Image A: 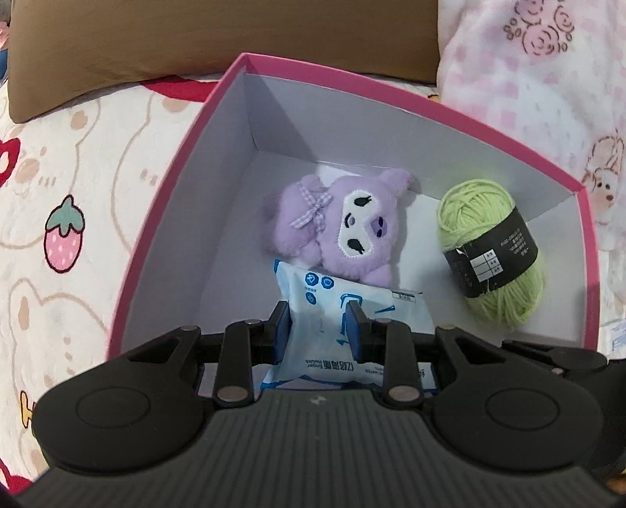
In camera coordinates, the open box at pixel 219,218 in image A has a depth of 212 millimetres.
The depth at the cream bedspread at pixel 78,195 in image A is 226 millimetres.
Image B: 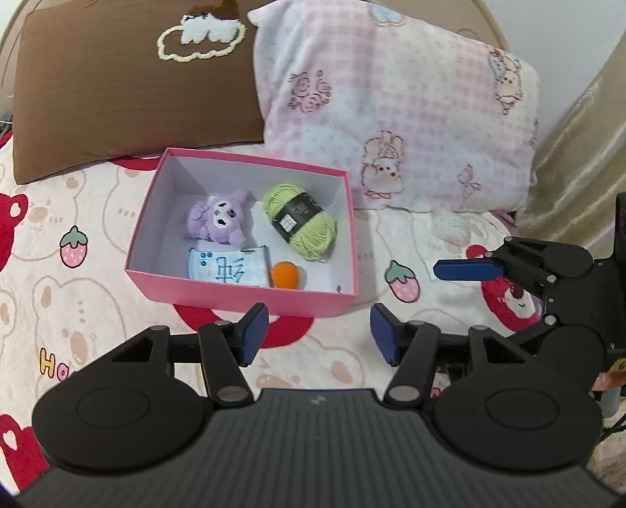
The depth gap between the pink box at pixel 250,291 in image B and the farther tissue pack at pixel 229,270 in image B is 84 millimetres.
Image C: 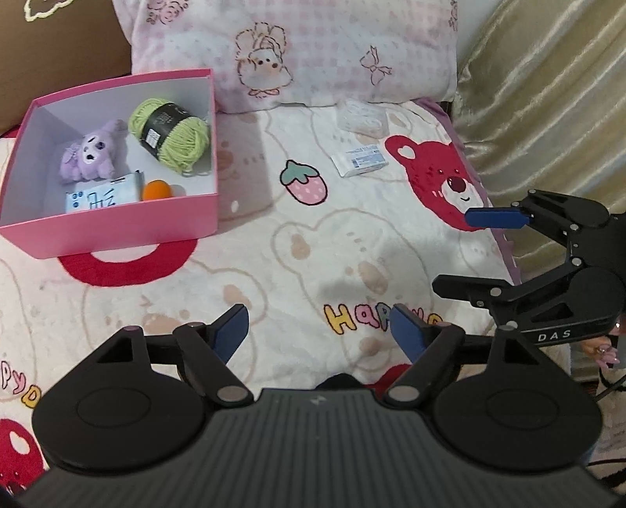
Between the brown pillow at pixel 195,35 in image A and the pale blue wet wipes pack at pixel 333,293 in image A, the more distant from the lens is the brown pillow.
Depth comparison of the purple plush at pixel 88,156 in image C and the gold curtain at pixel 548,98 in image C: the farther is the gold curtain.
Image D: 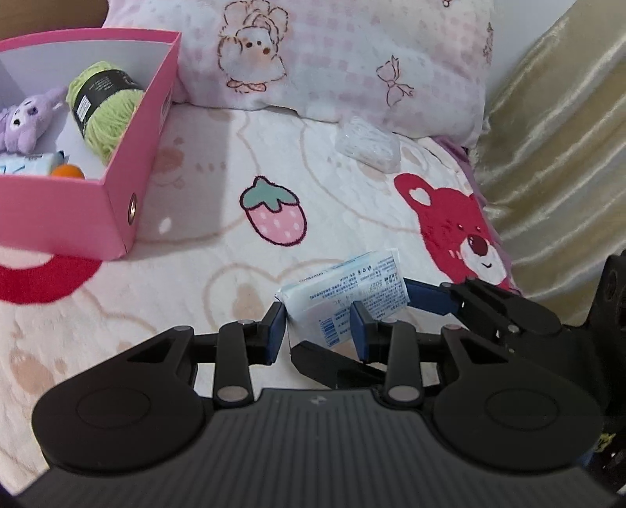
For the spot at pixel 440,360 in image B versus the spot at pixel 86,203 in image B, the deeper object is the spot at pixel 86,203 in image B.
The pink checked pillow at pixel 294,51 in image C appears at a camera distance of 403 millimetres.
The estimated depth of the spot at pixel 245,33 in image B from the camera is 381 millimetres.
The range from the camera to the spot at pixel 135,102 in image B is 399 millimetres.
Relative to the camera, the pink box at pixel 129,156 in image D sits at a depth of 161 millimetres.
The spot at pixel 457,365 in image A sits 68 millimetres from the camera.
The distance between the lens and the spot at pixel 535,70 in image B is 448 millimetres.
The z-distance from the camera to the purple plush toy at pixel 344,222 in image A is 201 millimetres.
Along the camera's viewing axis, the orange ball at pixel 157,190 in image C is 324 millimetres out.
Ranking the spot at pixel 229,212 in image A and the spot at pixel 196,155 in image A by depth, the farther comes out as the spot at pixel 229,212 in image A.
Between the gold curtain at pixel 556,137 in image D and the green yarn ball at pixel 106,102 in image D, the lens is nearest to the green yarn ball.
